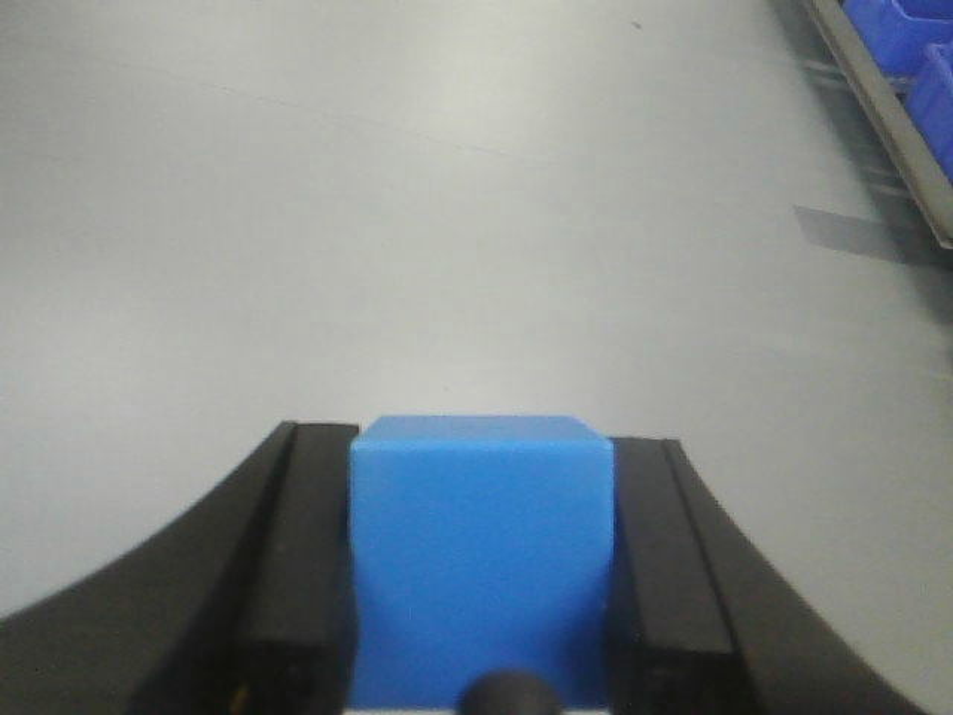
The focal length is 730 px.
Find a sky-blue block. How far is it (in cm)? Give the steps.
Position in the image: (481, 514)
Endpoints: (355, 562), (609, 562)
Size in the image = 609 - 355 = 254 px
True size ≈ 3.2 cm
Depth = focal length * true size / size in the image = 730 * 3.2 / 254 = 9.2 cm
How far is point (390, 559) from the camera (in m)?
0.092
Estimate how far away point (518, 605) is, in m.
0.094
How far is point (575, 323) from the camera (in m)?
1.464
